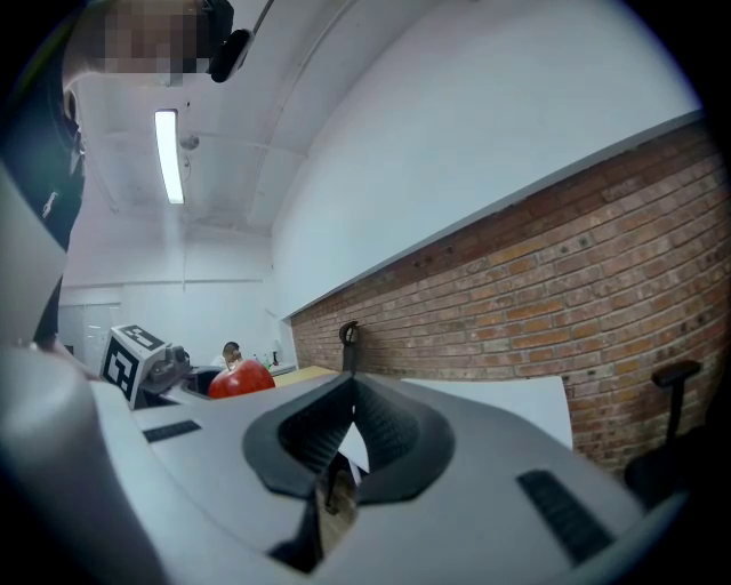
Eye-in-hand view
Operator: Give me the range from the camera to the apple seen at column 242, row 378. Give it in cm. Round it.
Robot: Roughly 15 centimetres from the viewpoint.
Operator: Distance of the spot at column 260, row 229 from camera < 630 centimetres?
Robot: Yes.
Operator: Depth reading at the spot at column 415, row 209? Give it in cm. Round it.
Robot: The camera is 71 centimetres from the spot at column 415, row 209.
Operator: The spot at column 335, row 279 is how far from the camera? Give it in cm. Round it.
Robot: Its depth is about 122 centimetres.
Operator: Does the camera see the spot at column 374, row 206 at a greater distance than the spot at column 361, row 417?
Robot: Yes.
